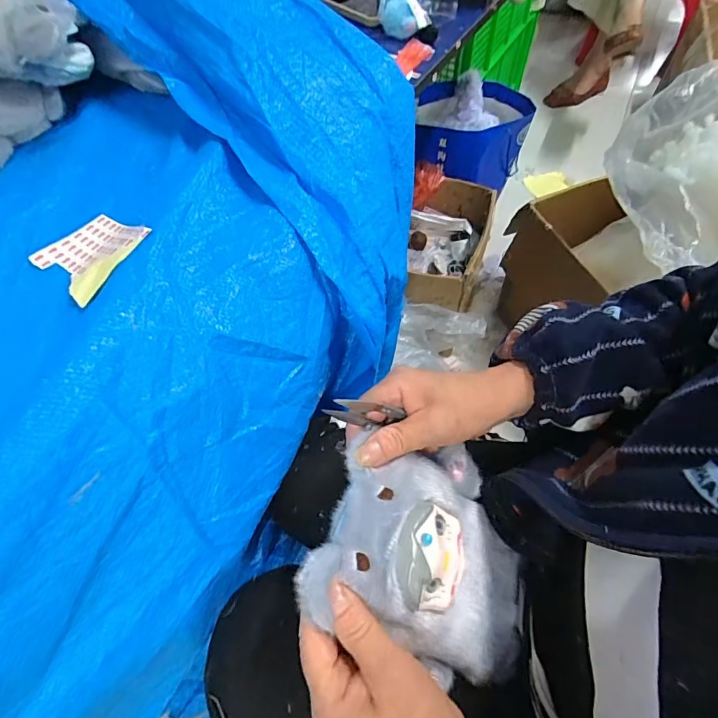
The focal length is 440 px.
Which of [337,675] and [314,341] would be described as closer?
[337,675]

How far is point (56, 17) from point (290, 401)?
0.413 meters

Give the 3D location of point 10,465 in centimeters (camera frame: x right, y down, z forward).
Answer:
(-20.5, 6.3, 26.0)

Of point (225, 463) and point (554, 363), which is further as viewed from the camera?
point (225, 463)

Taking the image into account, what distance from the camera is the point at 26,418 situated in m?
0.269

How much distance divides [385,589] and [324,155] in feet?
1.195

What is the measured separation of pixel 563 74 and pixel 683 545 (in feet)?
6.220

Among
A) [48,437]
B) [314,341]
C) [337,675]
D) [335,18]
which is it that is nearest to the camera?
[337,675]

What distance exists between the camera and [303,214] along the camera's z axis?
15.44 inches

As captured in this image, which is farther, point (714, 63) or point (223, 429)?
point (714, 63)

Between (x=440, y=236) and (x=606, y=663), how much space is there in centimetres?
82.6

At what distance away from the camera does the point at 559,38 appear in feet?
5.778

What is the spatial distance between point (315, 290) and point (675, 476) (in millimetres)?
295

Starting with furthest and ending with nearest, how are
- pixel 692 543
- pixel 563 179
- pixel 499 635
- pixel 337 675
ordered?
pixel 563 179 > pixel 499 635 > pixel 337 675 > pixel 692 543

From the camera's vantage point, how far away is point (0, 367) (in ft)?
1.015

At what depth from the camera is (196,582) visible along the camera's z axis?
34.7 cm

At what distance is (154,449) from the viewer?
31.1cm

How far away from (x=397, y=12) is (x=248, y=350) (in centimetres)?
49.1

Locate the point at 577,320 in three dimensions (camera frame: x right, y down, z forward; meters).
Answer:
(0.160, -0.028, 0.322)

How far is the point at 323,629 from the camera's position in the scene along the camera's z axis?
24.4cm

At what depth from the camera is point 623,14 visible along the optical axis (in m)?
1.241

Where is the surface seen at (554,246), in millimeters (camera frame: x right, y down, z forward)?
(374, -215, 845)

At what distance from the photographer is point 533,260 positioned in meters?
0.864
